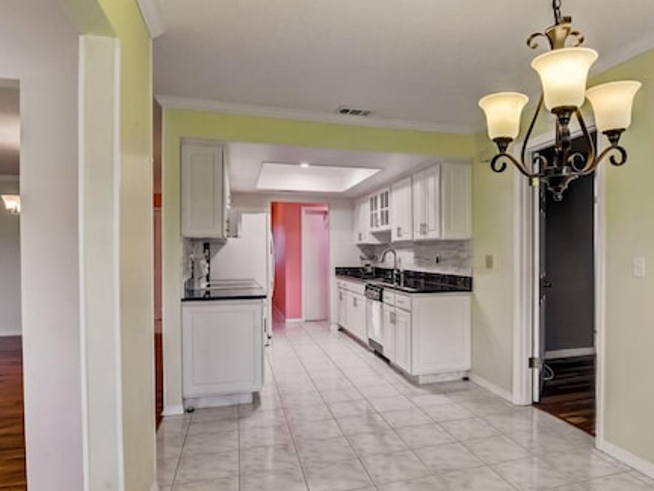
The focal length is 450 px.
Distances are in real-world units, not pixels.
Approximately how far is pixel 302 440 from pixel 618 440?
1974mm

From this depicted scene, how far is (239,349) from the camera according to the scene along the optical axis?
382 cm

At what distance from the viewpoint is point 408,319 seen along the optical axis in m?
4.22

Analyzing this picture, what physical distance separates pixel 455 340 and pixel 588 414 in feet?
4.23

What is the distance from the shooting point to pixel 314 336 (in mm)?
6648

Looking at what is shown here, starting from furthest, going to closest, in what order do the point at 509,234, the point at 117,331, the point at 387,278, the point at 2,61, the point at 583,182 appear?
the point at 387,278 → the point at 583,182 → the point at 509,234 → the point at 2,61 → the point at 117,331

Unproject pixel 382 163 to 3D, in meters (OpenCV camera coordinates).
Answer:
(0.58, -0.82, 4.57)

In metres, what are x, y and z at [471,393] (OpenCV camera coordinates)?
(1.29, 1.31, 3.88)

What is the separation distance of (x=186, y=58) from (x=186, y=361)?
2.24 metres

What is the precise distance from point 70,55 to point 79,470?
1.99 meters

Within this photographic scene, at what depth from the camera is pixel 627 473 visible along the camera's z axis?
7.73 feet

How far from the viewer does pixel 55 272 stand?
2.32 metres

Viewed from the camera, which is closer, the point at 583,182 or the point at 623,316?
the point at 623,316

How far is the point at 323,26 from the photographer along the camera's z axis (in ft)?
7.85

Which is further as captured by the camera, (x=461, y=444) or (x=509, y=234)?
(x=509, y=234)

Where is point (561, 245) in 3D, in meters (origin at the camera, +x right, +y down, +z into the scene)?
(2.75, 0.00, 5.02)

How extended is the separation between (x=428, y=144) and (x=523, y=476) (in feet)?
9.22

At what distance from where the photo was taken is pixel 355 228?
737cm

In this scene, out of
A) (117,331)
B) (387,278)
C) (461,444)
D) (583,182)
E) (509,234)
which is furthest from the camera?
(387,278)

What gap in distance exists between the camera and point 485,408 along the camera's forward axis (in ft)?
11.4

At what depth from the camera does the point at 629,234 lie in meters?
2.43

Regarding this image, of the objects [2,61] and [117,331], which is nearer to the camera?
[117,331]

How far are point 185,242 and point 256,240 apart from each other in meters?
2.62
